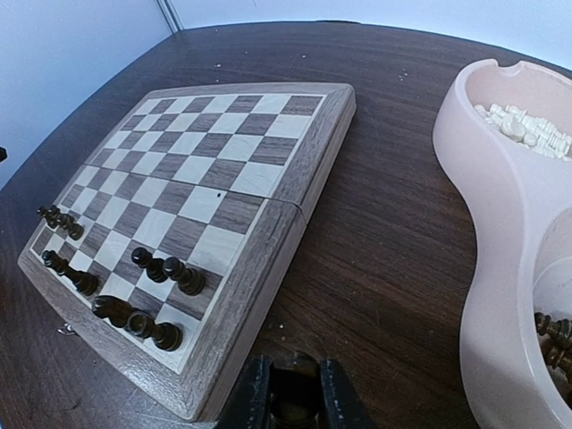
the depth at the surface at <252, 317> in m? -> 0.161
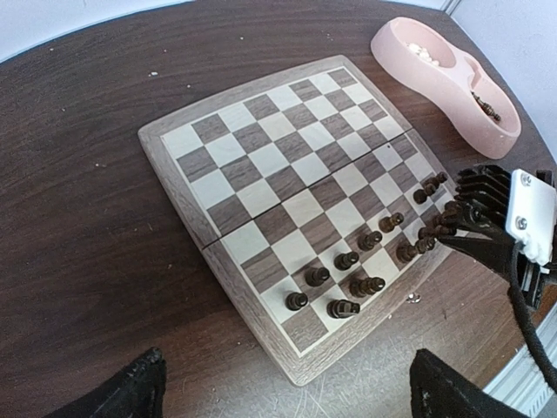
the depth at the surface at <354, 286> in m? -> 0.248
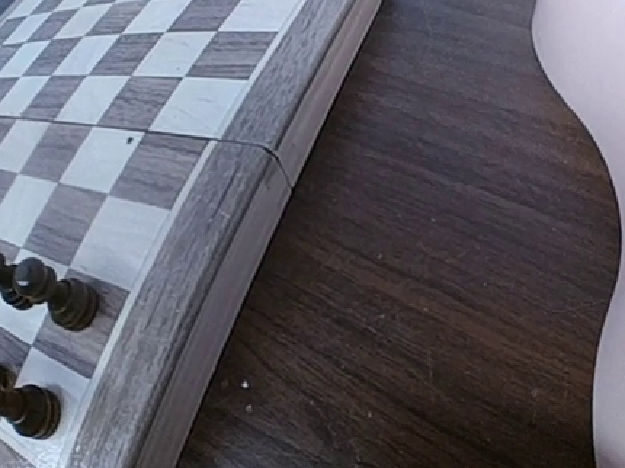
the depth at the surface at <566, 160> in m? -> 0.159
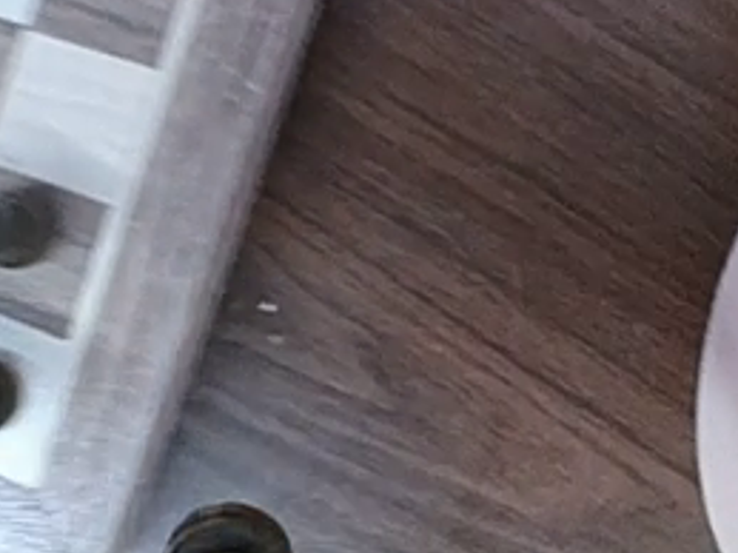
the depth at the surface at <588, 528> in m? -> 0.224
